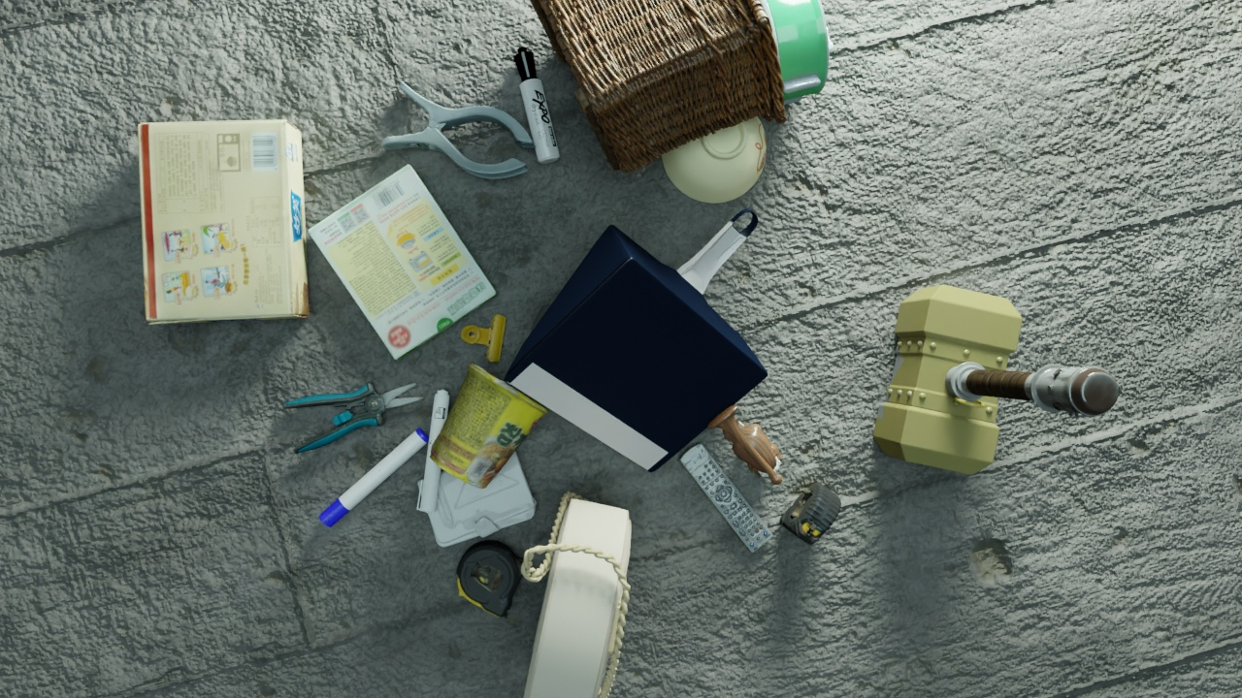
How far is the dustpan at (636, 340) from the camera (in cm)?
91.2
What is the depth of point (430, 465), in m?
0.950
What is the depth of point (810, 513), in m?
0.950
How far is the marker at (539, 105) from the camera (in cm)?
97.1
